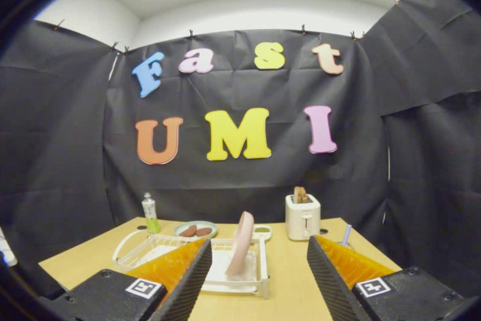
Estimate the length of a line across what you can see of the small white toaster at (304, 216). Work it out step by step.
True size ≈ 12.7 cm
Edges: (285, 217), (319, 216)
Apparent size = √((319 − 285)² + (217 − 216)²) = 34 px
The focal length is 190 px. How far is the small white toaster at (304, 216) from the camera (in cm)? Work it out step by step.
Distance from the camera = focal length × true size / apparent size = 190 × 12.7 / 34 = 71.0 cm
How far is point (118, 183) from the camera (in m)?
0.97
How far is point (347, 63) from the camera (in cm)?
103.9
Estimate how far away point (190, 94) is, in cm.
100.4
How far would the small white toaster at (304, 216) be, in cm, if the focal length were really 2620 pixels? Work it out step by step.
Distance from the camera = focal length × true size / apparent size = 2620 × 12.7 / 34 = 978.6 cm
